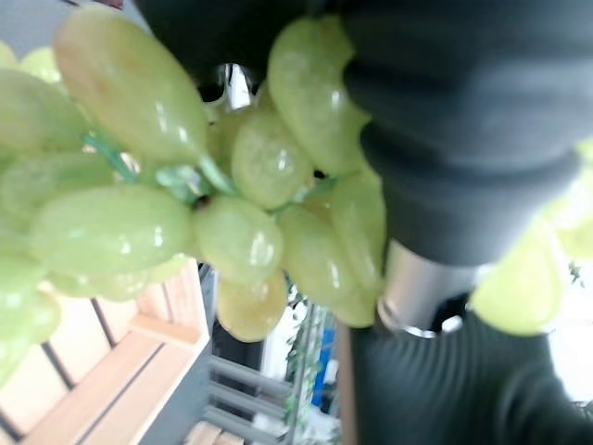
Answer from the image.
Seen from the camera, pixel (486,413) lies at a depth of 79 mm.
The z-distance from the camera to pixel (254,132) is 75 mm.
distance from pixel (254,132) to pixel (486,413) is roughly 98 mm
Taking depth into account, pixel (47,128) and pixel (176,335) are 506 mm apart.
In camera coordinates, pixel (237,146) has a depth of 76 mm.
